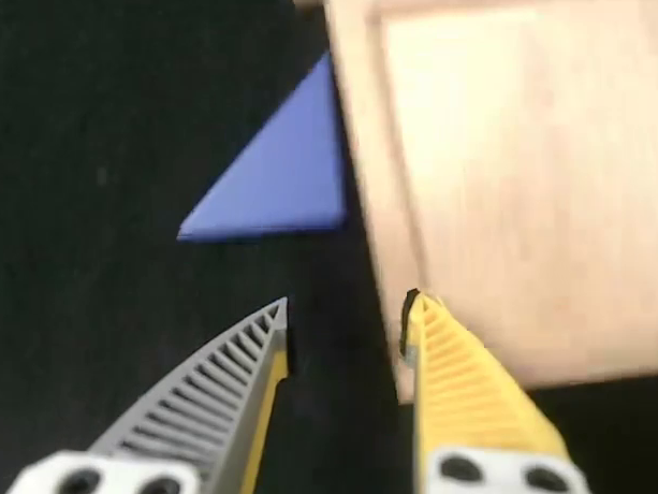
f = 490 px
| camera-to-point <348, 202> distance | 0.141m. |
| estimated depth of the blue-violet triangle at <281, 175> | 0.135m. |
| distance from the blue-violet triangle at <281, 175> to point <599, 315> | 0.094m. |
